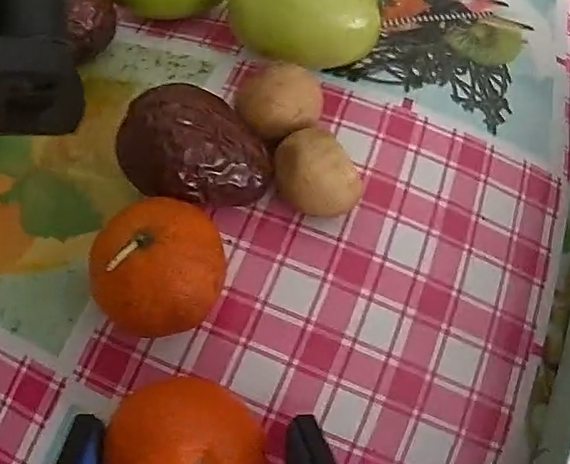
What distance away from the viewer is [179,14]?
0.168 metres

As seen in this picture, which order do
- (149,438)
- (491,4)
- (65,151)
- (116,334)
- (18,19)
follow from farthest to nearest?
(491,4) > (65,151) > (116,334) > (149,438) > (18,19)

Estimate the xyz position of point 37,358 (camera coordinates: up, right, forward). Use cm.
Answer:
(-3.5, -6.9, 12.9)

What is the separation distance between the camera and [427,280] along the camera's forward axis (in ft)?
0.472

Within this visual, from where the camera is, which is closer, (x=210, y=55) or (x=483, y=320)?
(x=483, y=320)

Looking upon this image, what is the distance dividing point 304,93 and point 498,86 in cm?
8.3

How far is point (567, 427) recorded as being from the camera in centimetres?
10.4

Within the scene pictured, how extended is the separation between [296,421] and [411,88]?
11.8cm

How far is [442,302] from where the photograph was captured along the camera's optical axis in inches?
5.57

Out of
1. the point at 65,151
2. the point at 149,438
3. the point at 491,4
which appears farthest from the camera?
the point at 491,4

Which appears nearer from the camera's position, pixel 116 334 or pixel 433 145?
pixel 116 334

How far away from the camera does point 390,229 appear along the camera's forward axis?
149mm

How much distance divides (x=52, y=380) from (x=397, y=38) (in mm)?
166

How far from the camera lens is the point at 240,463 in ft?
0.328

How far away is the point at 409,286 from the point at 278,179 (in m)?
0.047

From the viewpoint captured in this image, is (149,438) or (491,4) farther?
(491,4)

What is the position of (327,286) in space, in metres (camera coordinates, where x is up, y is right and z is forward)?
(-0.015, 0.012, 0.142)

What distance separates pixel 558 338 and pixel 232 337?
99mm

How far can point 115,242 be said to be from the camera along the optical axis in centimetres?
11.7

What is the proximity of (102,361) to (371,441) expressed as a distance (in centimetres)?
7.6

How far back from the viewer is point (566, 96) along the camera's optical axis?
17.6 centimetres

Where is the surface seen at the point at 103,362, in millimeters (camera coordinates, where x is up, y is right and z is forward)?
(-35, -49, 130)

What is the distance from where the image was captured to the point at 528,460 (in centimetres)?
12.4
